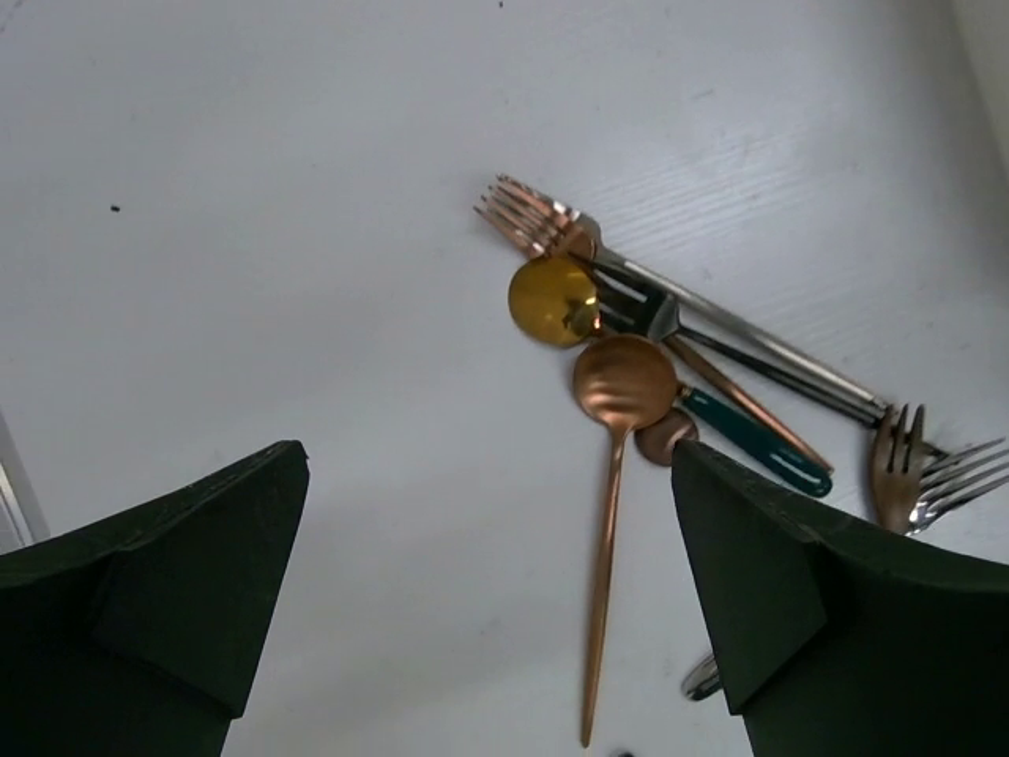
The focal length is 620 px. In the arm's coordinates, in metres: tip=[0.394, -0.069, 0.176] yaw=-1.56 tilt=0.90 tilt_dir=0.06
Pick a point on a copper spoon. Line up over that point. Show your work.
Copper spoon: pixel (625, 379)
Spot straight below the gripper: (517, 422)
Error right in the picture: about 0.051 m
Error up in the picture: about 0.021 m
Picture right, in the arm's axes = (cos(yaw), sin(yaw)) = (cos(-1.56), sin(-1.56)) = (0.011, -1.000)
Picture up, in the arm's axes = (-sin(yaw), cos(yaw)) = (1.000, 0.011)
Move = error right * picture right + error up * picture up = 0.051 * (0.011, -1.000) + 0.021 * (1.000, 0.011) = (0.022, -0.051) m
Goal = tip + move = (0.394, -0.069) + (0.022, -0.051) = (0.416, -0.120) m
Length of the move = sqrt(0.022^2 + (-0.051)^2) = 0.056 m
Lined up already (within 0.02 m)? 0.056 >= 0.02, so no
